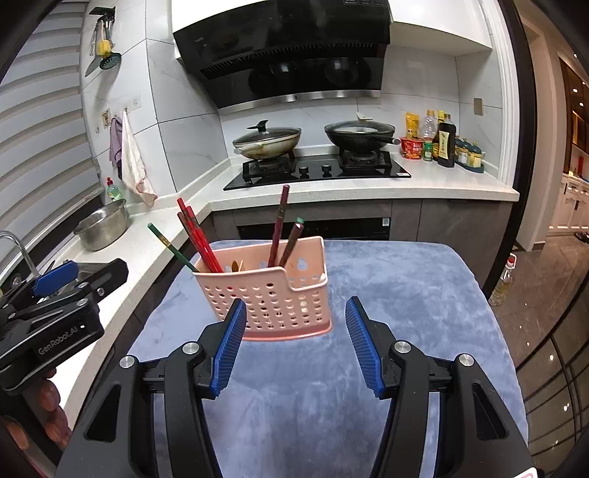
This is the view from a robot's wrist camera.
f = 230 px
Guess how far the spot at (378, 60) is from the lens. approximately 73.9 cm
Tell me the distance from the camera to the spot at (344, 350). approximately 31.2 cm
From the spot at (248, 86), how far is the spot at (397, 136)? approximately 85.5 cm
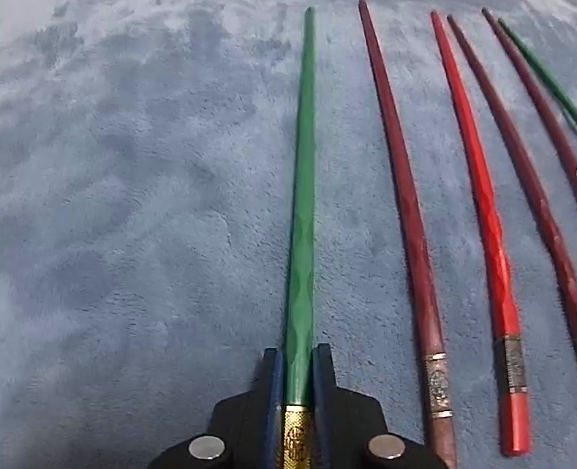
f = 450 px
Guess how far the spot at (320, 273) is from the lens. approximately 14.4 cm
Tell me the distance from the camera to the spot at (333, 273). approximately 14.4 cm
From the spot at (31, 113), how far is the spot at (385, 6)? approximately 20.0 cm
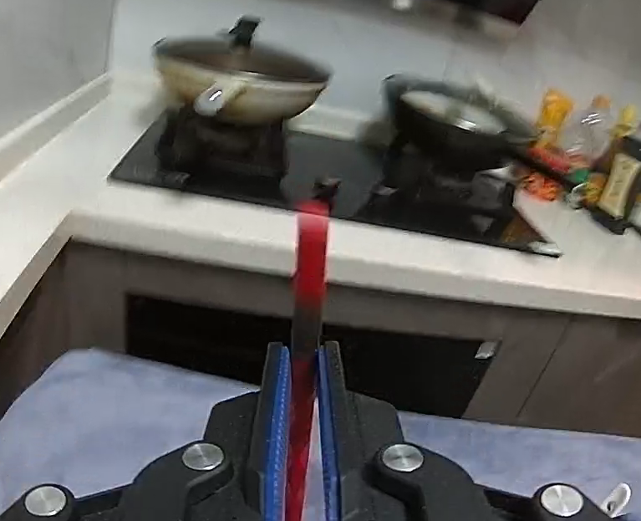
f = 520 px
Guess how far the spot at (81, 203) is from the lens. approximately 63.4 cm
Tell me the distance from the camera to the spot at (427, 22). approximately 107.9 cm
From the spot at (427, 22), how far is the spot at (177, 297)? approximately 83.8 cm
